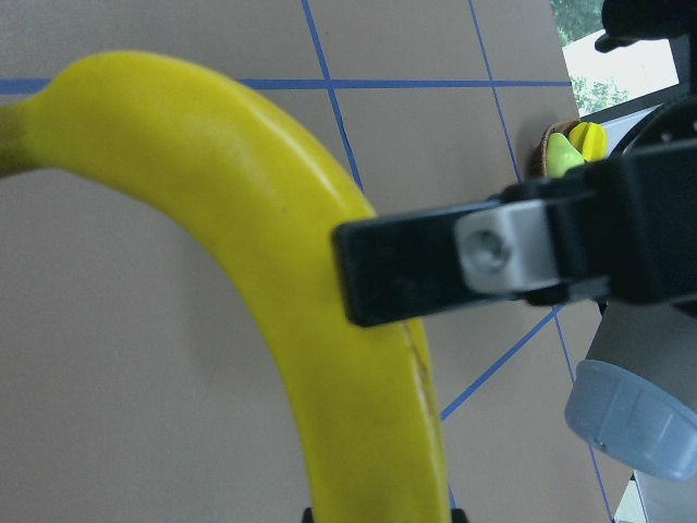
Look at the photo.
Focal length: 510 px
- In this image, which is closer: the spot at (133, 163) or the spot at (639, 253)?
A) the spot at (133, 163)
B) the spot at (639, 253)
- B
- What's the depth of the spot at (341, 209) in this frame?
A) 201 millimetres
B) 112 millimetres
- B
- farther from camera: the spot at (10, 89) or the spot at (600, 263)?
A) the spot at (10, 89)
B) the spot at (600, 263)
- A
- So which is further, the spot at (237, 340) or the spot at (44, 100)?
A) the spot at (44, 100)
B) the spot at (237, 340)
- B
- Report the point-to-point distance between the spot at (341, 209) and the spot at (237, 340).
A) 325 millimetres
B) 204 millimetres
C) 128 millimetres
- A
